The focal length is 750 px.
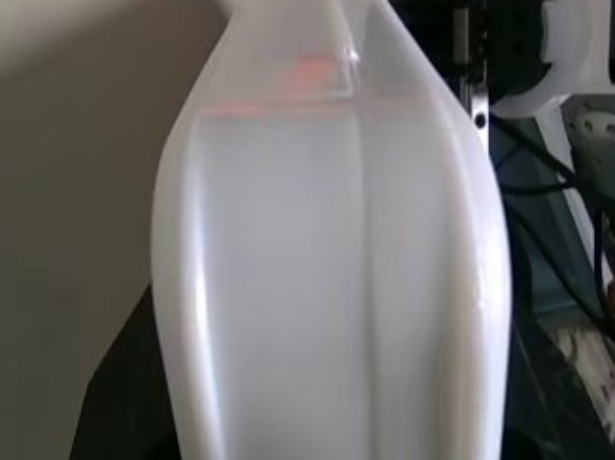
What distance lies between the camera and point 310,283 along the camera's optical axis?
70 millimetres

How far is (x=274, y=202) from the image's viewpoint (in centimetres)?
7.0

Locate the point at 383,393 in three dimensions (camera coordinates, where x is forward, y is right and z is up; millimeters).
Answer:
(71, 7, -15)

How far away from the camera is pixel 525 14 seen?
285mm

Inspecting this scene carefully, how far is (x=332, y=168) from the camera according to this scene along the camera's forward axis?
0.231 feet

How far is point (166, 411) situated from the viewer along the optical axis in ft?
0.262

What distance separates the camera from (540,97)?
301 millimetres

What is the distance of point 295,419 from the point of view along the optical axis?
0.232 ft

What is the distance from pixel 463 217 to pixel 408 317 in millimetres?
10

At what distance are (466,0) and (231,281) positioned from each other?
24.3 centimetres

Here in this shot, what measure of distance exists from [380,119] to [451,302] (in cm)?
1.9

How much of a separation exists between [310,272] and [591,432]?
35 mm

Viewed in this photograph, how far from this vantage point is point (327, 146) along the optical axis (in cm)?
7.1

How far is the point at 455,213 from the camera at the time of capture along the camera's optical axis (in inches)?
2.71

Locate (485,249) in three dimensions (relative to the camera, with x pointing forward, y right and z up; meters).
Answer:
(0.069, 0.016, -0.002)

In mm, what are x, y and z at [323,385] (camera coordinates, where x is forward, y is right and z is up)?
(70, 1, -15)

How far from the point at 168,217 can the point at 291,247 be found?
12mm
